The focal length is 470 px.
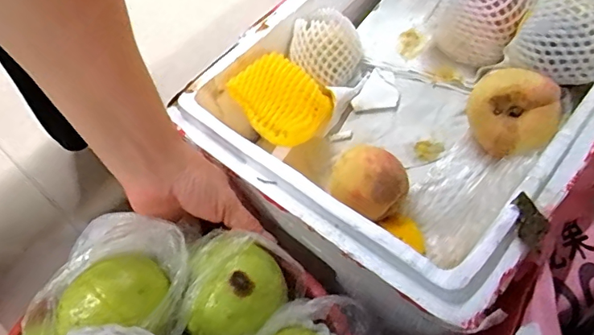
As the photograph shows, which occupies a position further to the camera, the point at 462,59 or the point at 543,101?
the point at 462,59

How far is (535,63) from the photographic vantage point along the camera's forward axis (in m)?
0.398

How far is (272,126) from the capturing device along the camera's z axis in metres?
0.402

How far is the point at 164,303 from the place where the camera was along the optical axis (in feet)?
1.122

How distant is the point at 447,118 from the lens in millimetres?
448

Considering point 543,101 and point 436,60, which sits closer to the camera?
point 543,101

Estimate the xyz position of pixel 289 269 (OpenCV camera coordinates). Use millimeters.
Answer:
(-6, 85, 394)

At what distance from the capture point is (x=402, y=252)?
31.9 centimetres

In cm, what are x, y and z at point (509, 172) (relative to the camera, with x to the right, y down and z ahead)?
(17.1, 0.4, 37.9)

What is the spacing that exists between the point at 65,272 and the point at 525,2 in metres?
0.447

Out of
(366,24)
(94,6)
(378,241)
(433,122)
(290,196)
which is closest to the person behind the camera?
(94,6)

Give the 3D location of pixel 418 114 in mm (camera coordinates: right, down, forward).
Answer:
(119, -52, 462)

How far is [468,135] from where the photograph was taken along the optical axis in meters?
0.430

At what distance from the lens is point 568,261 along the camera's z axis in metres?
0.379

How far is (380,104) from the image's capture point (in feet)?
1.549

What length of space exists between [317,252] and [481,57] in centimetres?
24.0

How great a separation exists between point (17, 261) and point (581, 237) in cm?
61.2

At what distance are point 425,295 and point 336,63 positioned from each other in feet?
0.815

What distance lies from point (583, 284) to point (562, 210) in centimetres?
6.6

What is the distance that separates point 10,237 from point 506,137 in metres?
0.595

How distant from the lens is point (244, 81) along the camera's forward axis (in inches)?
16.74

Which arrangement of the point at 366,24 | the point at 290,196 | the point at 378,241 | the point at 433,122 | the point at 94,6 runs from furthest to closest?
the point at 366,24 → the point at 433,122 → the point at 290,196 → the point at 378,241 → the point at 94,6

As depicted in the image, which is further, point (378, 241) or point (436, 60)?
point (436, 60)
